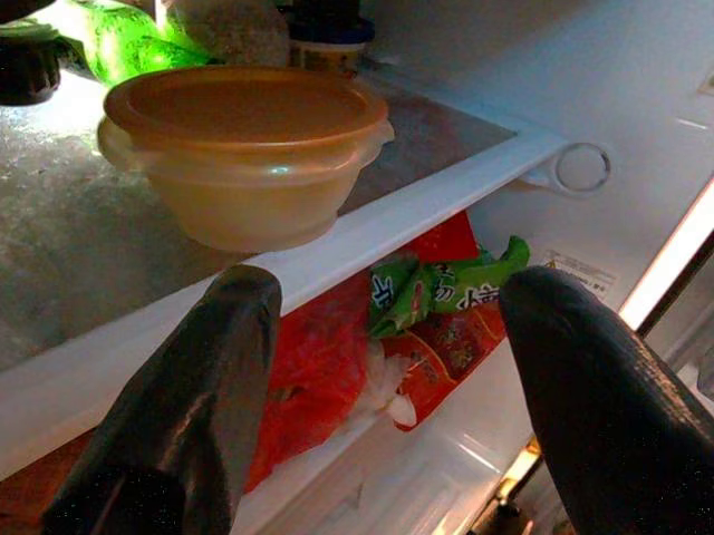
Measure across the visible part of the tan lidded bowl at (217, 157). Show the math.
True size ≈ 10.9 cm
Edges: (102, 152), (366, 164)
Apparent size = √((366 − 102)² + (164 − 152)²) = 264 px
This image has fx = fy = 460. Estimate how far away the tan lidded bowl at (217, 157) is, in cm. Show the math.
Distance from the camera = focal length × true size ÷ apparent size = 460 × 10.9 ÷ 264 = 19.0 cm
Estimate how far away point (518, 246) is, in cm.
39.8
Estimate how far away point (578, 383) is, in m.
0.072
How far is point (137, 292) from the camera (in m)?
0.187
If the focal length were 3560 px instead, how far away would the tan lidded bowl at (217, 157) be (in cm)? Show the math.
Distance from the camera = focal length × true size ÷ apparent size = 3560 × 10.9 ÷ 264 = 147.0 cm
